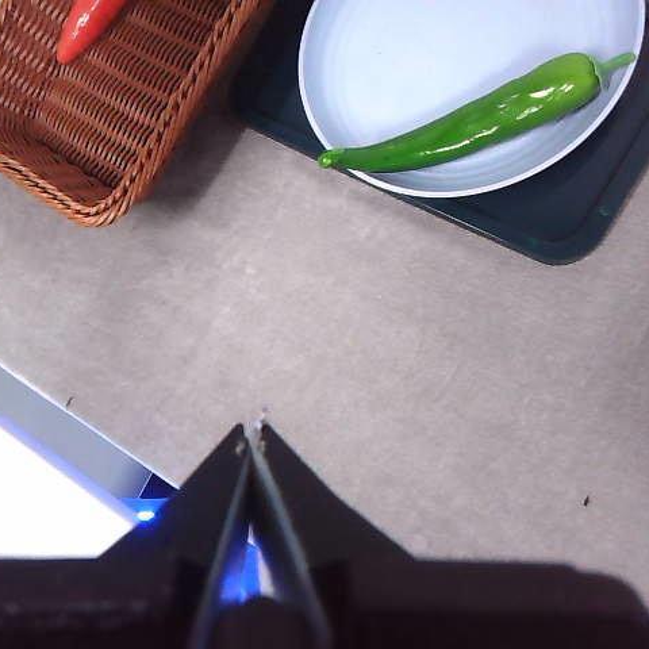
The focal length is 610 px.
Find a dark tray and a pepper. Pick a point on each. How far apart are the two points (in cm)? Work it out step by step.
Dark tray: pixel (555, 215), depth ≈ 36.1 cm
Pepper: pixel (563, 84), depth ≈ 33.9 cm
Gap in the image plane ≈ 6.9 cm
Depth gap = 36.1 − 33.9 = 2.2 cm
Distance = √(gap in the image plane² + depth gap²) = √(6.9² + 2.2²) = 7.2 cm
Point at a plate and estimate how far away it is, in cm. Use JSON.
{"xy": [386, 66], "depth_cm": 41.0}
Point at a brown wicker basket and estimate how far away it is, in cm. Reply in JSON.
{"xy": [83, 131], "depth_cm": 47.9}
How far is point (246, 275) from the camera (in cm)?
42.7
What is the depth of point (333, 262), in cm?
40.8
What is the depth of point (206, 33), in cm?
45.9
